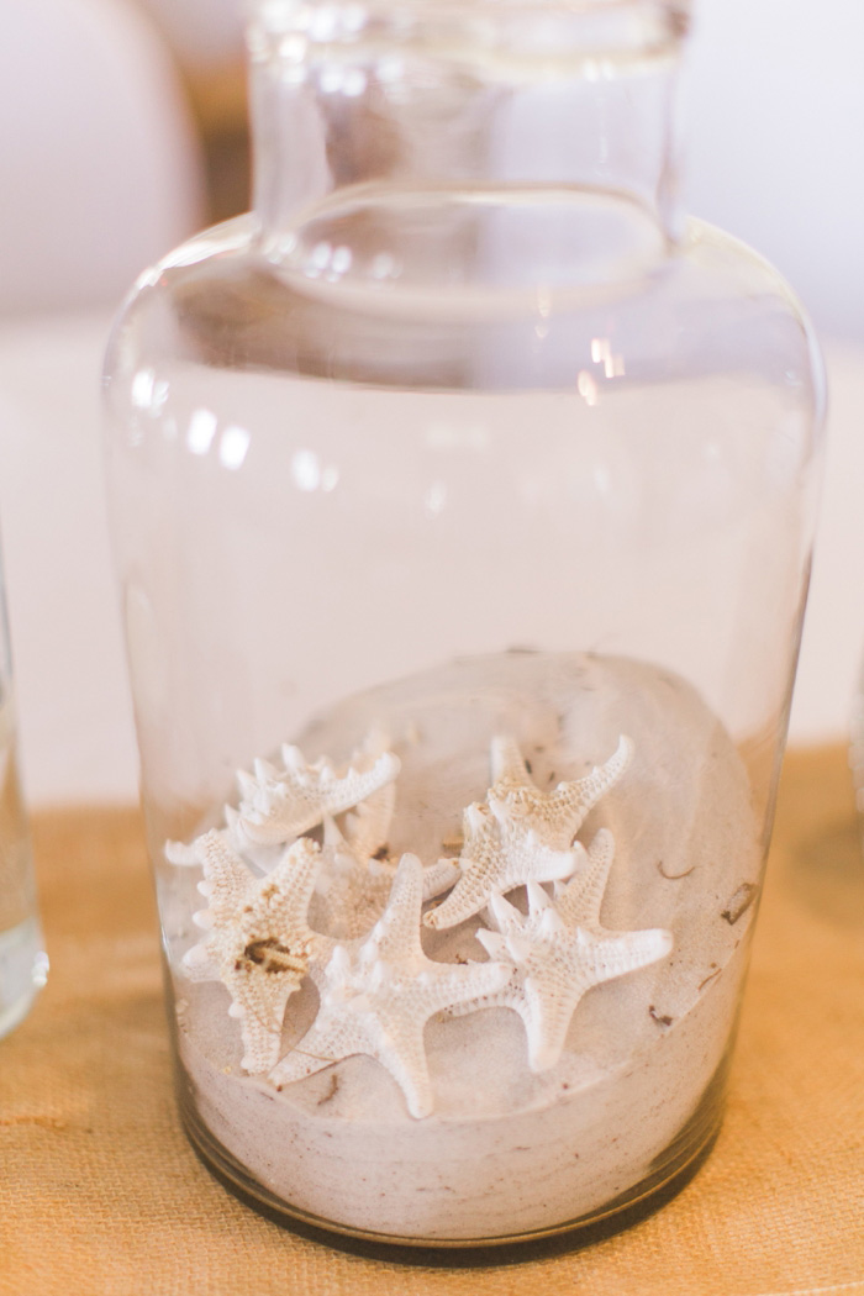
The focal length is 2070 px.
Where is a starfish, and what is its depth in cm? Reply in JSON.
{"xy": [389, 996], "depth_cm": 47.7}
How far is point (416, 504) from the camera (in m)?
0.475
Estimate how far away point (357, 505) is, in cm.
47.7
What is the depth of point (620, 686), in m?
0.533
